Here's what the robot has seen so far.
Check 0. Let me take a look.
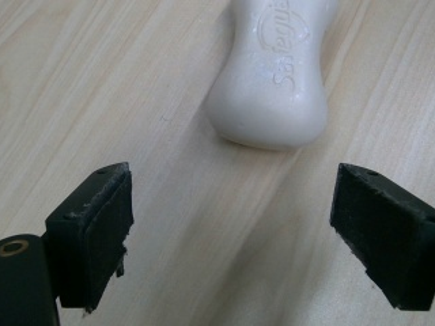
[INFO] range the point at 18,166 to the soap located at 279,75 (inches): 6
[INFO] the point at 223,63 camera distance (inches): 6
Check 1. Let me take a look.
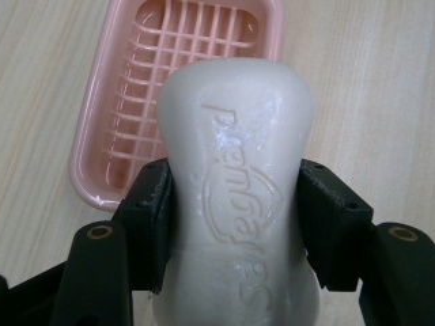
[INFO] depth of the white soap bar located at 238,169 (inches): 3
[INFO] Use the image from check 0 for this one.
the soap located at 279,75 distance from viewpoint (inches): 5
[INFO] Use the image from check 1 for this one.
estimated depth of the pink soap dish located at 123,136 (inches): 6
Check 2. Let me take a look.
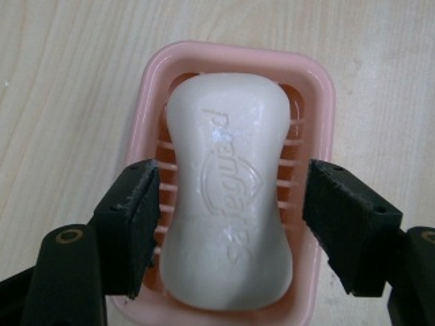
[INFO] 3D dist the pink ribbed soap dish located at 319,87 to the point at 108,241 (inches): 4
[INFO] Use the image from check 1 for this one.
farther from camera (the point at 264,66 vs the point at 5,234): point at 5,234
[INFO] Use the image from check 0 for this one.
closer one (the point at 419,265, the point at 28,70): point at 419,265
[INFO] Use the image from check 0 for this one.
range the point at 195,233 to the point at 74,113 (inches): 4
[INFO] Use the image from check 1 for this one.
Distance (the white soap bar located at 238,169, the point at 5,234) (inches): 6
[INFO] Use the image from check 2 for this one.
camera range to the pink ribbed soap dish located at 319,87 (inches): 5
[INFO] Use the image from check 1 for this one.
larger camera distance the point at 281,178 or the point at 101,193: point at 101,193
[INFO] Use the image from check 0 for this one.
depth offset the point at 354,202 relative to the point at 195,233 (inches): -2
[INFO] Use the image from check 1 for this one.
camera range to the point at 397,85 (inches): 7
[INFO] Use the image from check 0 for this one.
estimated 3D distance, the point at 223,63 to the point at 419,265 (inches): 5
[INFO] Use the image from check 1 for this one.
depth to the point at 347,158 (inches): 6
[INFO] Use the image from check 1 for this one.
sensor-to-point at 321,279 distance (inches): 3
